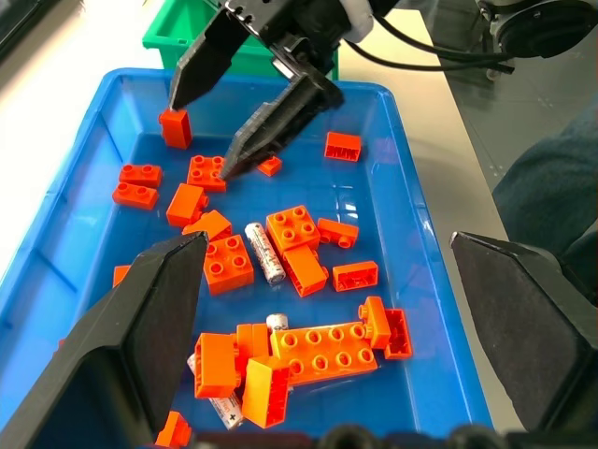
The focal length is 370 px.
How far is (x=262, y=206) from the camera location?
27.8 centimetres

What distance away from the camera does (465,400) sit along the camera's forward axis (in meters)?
0.158

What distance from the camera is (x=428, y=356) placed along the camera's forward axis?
19.1 cm

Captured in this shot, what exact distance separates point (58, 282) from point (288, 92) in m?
0.158

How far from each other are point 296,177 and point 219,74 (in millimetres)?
96

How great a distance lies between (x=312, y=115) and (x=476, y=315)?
0.446 feet

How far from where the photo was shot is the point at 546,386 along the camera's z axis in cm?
6.6

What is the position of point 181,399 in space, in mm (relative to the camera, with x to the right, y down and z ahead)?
(-61, 93, 196)

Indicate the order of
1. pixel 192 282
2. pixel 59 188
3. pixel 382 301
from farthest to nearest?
1. pixel 382 301
2. pixel 59 188
3. pixel 192 282

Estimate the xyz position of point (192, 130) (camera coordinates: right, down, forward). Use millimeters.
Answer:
(-88, -80, 309)

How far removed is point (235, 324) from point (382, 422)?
0.099 m

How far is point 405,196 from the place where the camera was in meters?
0.233

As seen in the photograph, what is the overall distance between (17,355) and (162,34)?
0.248 metres

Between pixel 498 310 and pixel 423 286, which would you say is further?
pixel 423 286

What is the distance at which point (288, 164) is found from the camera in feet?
1.002

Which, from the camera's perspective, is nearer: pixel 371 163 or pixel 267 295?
pixel 267 295

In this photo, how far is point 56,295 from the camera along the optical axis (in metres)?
0.195

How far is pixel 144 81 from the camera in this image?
0.912 feet

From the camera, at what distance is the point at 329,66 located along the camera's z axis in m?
0.205

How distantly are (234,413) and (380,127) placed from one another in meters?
0.222

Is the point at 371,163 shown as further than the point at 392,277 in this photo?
Yes

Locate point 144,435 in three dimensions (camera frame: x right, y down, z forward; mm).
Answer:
(-29, 40, 70)

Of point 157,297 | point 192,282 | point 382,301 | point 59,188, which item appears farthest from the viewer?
point 382,301
